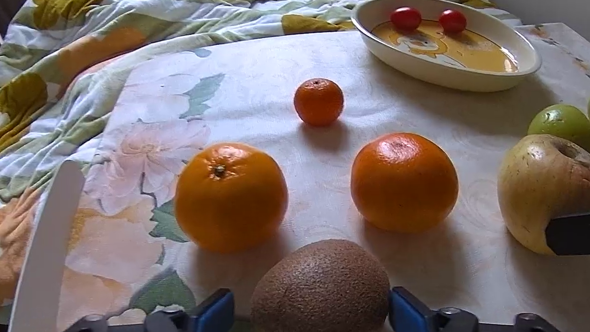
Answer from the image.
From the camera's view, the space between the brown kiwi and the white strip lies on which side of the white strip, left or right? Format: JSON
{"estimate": "right"}

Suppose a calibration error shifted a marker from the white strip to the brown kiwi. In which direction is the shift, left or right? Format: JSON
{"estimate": "right"}

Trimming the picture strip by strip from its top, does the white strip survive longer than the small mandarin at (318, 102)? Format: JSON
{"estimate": "yes"}

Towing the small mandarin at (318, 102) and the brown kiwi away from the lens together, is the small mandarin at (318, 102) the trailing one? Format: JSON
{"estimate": "no"}

